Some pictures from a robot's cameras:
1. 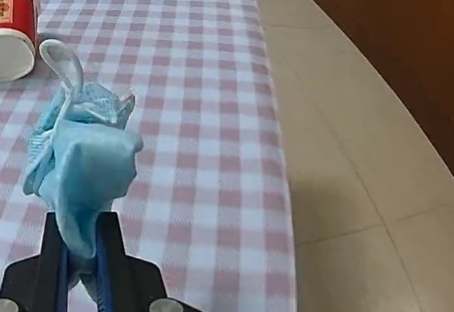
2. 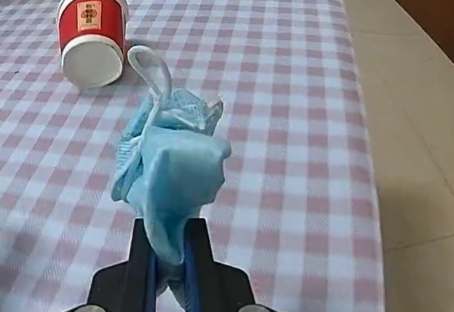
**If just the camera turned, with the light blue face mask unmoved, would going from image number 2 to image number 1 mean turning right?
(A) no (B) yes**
(B)

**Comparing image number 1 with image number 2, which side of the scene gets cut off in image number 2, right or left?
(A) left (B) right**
(B)

